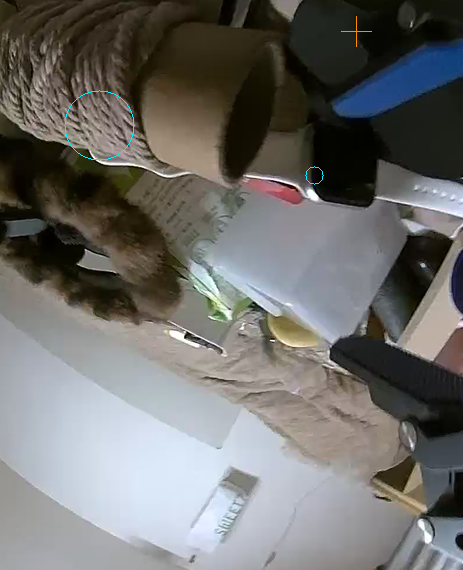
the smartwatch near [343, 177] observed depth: 150 millimeters.
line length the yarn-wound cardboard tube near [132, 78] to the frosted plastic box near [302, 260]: 120 millimeters.
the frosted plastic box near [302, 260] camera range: 172 millimeters.
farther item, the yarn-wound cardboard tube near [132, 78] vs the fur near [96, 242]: The fur.
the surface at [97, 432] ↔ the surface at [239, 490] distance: 568 millimeters.
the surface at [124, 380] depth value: 1308 millimeters.
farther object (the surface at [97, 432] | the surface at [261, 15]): The surface at [97, 432].
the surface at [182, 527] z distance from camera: 1162 millimeters.
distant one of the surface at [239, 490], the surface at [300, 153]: The surface at [239, 490].
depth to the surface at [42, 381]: 1300 millimeters.
